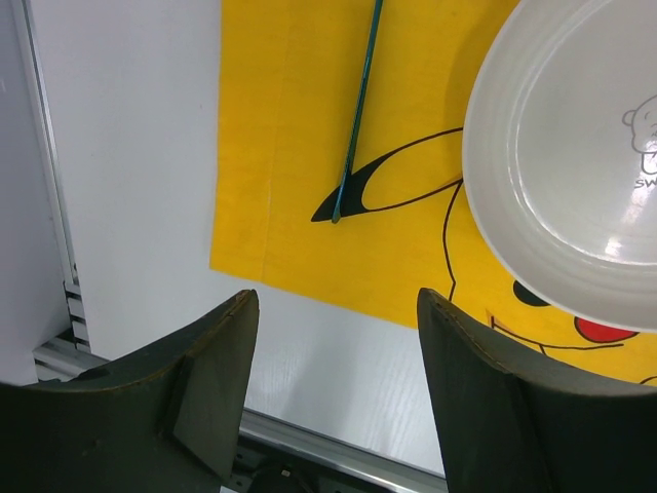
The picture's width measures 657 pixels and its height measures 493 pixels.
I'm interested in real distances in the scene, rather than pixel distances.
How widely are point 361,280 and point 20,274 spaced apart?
1.165 feet

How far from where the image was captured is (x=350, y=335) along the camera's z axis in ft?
1.001

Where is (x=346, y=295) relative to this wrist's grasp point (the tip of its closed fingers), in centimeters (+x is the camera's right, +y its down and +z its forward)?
(0.8, 1.5, 14.1)

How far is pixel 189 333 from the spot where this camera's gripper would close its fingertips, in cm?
6.1

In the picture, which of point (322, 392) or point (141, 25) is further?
point (322, 392)

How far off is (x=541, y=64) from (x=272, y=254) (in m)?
0.202

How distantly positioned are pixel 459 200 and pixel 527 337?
103 millimetres

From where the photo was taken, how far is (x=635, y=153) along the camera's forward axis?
202 millimetres

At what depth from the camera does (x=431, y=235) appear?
0.254m

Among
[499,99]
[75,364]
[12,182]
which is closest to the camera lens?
[499,99]

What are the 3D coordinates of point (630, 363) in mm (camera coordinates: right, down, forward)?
(184, 72, 246)

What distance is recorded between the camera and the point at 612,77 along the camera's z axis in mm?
192

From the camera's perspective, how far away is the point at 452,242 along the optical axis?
9.89 inches

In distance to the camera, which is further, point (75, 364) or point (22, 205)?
point (75, 364)

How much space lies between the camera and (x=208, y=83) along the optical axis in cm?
26.2

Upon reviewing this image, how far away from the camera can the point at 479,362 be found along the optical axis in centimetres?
8.3

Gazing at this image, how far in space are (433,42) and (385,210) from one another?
0.098 meters

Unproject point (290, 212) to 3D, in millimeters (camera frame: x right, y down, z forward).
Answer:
(-30, -24, 277)

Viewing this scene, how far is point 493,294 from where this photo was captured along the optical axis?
25.6cm

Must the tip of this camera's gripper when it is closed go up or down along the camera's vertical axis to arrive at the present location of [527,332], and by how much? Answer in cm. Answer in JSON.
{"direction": "down", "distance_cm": 3.6}

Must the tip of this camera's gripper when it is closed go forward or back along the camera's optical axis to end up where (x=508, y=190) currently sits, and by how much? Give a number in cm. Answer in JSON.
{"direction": "forward", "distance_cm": 6.9}

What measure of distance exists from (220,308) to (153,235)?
23.6 centimetres

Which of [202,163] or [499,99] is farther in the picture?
[202,163]

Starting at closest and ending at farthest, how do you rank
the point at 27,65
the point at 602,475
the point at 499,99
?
the point at 602,475, the point at 499,99, the point at 27,65

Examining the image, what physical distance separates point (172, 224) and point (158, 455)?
0.887 feet

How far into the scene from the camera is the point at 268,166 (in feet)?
0.885

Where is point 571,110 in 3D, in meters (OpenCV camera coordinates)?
(0.121, -0.070, 0.202)
